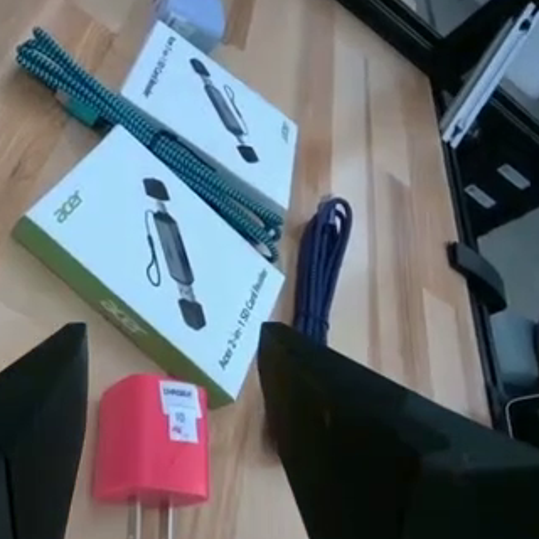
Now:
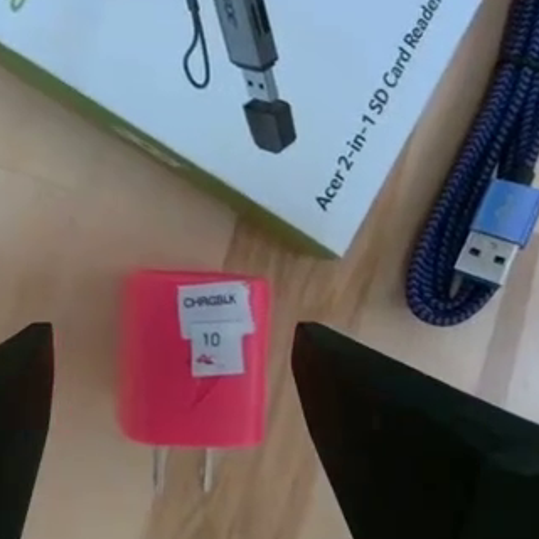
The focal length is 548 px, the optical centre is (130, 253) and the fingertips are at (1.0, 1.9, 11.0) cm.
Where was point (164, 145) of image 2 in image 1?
[135, 314]
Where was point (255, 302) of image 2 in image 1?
[201, 399]
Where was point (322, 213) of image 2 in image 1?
[222, 370]
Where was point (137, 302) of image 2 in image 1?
[130, 391]
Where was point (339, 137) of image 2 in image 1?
[227, 329]
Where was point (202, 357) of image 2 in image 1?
[175, 427]
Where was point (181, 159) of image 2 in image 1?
[143, 324]
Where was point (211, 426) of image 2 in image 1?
[181, 478]
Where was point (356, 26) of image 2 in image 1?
[229, 274]
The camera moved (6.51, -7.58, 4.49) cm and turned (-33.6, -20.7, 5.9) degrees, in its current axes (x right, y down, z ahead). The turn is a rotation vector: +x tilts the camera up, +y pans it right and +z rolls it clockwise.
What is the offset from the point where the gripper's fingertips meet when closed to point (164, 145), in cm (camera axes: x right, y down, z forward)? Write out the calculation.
Match in image 1: (135, 314)
Lens distortion: small
Corrected for the turn = (135, 314) rotated by (33.6, 20.7, -5.9) degrees = (351, -55)
Parallax in y = -55 − 145 = -200 px
Pixels from centre = -55 − 253 = -308 px
Depth = (focal length × move down − pixels from centre × move ahead) ÷ parallax = (548 × (-7.58) − (-308) × 4.49) ÷ (-200) = (-4153.84 − (-1382.92)) ÷ (-200) = -2770.92 ÷ (-200) = 13.9 cm
Right of the camera = (x − centre x) × depth ÷ focal length = (164 − 130) × 13.9 ÷ 548 = 0.9 cm
Down from the camera = (y − centre y) × depth ÷ focal length = (145 − 253) × 13.9 ÷ 548 = -2.7 cm
From the fingertips = (right, down, depth) − fingertips = (0.9, -2.7, 13.9) − (1.0, 1.9, 11.0) = (-0.1, -4.6, 2.9) cm
Is that point where the fingertips would close? no
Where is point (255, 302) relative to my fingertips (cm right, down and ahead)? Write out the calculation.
Match in image 1: (201, 399)
Lens distortion: small
Corrected for the turn = (201, 399) rotated by (33.6, 20.7, -5.9) degrees = (432, 40)
Parallax in y = 40 − 302 = -262 px
Pixels from centre = 40 − 253 = -213 px
Depth = (focal length × move down − pixels from centre × move ahead) ÷ parallax = (548 × (-7.58) − (-213) × 4.49) ÷ (-262) = (-4153.84 − (-956.37)) ÷ (-262) = -3197.47 ÷ (-262) = 12.2 cm
Right of the camera = (x − centre x) × depth ÷ focal length = (255 − 130) × 12.2 ÷ 548 = 2.8 cm
Down from the camera = (y − centre y) × depth ÷ focal length = (302 − 253) × 12.2 ÷ 548 = 1.1 cm
From the fingertips = (right, down, depth) − fingertips = (2.8, 1.1, 12.2) − (1.0, 1.9, 11.0) = (1.8, -0.8, 1.2) cm
Is that point where the fingertips would close? maybe
